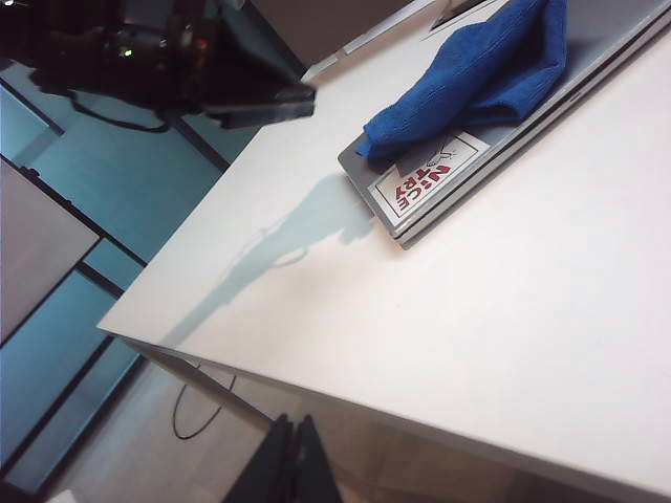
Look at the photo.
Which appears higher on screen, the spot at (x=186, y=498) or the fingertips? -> The fingertips.
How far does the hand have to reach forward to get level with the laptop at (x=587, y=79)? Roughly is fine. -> 29 cm.
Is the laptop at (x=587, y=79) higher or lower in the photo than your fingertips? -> Higher.
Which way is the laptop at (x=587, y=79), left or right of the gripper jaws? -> Right.
